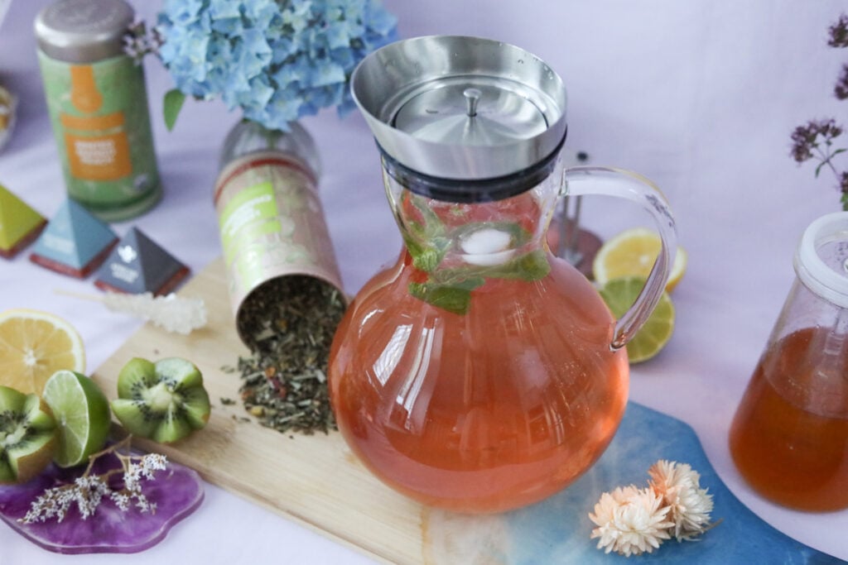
the tea canister at (272, 222) depth: 889 millimetres
distance camera to the loose leaf tea pile: 880 millimetres
the glass pitcher at (481, 287) depth value: 713 millimetres
the black silicone gasket-the dried flower sprig at (101, 487) closer to camera: the black silicone gasket
the stainless steel infuser lid at (461, 107) depth from viewpoint: 691 millimetres
